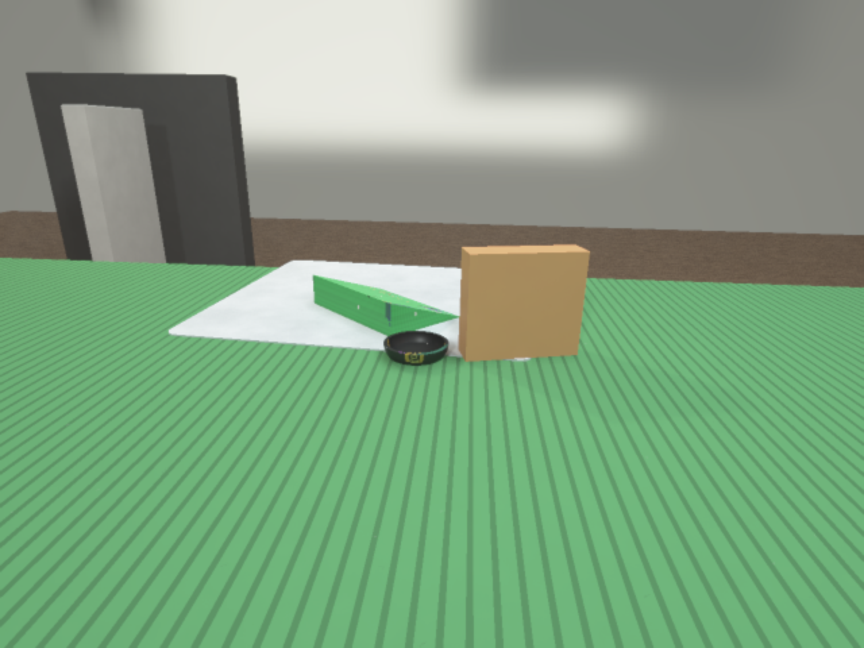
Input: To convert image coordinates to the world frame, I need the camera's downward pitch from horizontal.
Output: 20°
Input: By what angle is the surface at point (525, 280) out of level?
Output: 90°
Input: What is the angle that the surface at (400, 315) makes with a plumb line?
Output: 0°
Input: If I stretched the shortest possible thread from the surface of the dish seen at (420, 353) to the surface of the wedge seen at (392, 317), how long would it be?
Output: 16 millimeters
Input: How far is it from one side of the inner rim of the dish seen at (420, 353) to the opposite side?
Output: 49 millimeters
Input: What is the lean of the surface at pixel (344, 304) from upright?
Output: 0°
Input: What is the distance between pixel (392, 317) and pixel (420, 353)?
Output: 51 millimeters
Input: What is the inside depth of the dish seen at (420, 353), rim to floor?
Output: 9 millimeters
